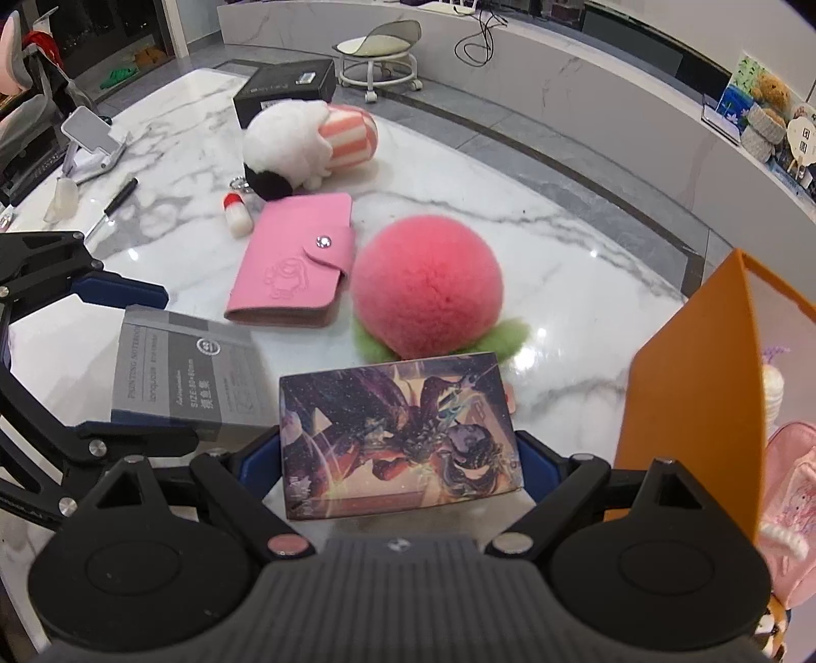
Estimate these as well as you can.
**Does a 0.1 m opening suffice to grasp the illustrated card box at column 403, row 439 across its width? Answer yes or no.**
Yes

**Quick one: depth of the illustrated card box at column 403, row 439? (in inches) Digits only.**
4.6

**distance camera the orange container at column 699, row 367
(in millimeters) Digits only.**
142

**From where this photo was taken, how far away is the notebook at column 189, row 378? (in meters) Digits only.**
0.161

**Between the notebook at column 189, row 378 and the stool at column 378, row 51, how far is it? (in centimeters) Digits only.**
133.1

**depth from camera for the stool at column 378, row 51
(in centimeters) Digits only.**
102.6

